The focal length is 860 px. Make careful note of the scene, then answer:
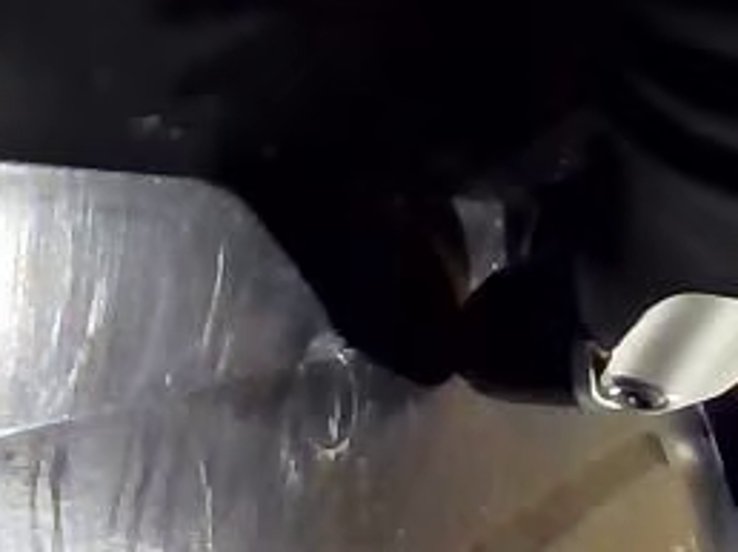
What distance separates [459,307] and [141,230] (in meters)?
0.054

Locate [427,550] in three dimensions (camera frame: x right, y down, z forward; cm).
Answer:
(0.9, 4.0, 12.2)

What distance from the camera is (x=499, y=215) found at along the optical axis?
0.445ft

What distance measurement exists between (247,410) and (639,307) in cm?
5.3

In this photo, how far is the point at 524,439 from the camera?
148mm

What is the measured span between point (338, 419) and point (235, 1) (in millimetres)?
56

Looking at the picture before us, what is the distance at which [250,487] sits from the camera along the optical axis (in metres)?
0.099

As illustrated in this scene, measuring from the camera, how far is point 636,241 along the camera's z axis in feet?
0.343

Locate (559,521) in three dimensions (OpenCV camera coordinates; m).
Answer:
(0.033, 0.043, 0.150)

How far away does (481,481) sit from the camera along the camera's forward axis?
0.135 metres

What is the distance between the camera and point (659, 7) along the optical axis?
73 mm

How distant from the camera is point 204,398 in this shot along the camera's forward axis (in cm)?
9.9

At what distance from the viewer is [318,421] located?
0.372 feet

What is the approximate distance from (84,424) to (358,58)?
0.048m

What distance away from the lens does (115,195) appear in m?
0.095

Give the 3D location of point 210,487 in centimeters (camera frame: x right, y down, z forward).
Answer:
(-1.8, 2.4, 9.5)
